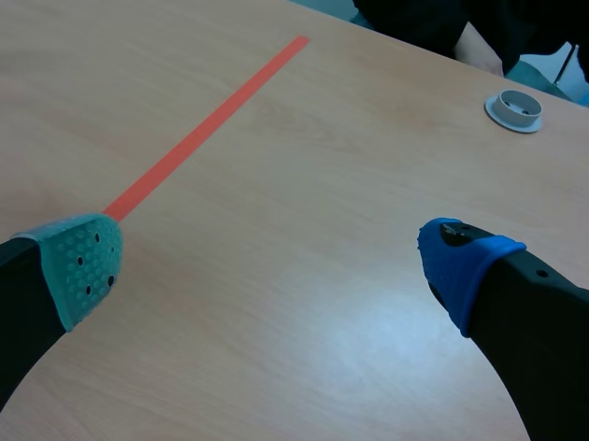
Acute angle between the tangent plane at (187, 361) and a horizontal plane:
0 degrees
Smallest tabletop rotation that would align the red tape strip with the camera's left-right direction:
63 degrees
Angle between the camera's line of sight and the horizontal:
54 degrees
